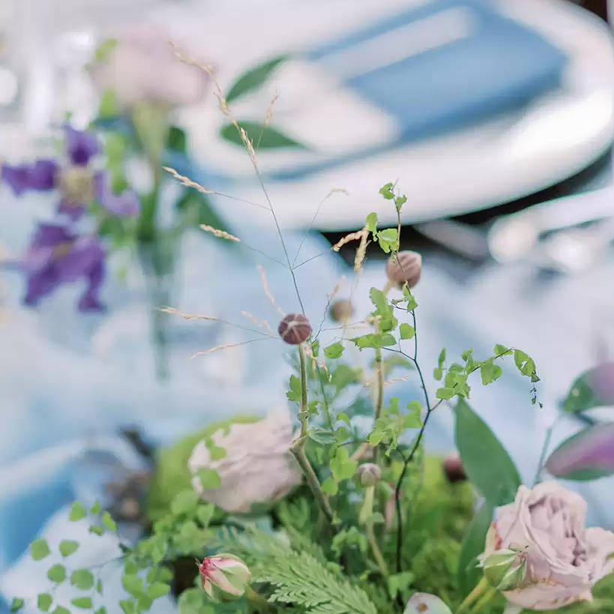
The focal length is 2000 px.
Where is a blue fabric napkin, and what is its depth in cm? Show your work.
Position in the image: (448, 65)
Edge pixels: (314, 58), (565, 56)
Span in pixels = sqrt((565 - 314)**2 + (58 - 56)**2) = 251 px
Actual span ~ 15.1 cm
Depth = focal length * actual span / span in pixels = 2000 * 15.1 / 251 = 120.3 cm
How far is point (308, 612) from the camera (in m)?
0.751
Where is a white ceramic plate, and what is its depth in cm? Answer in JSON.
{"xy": [475, 146], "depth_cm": 114.8}
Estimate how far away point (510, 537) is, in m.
0.746
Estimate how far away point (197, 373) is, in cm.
103.6
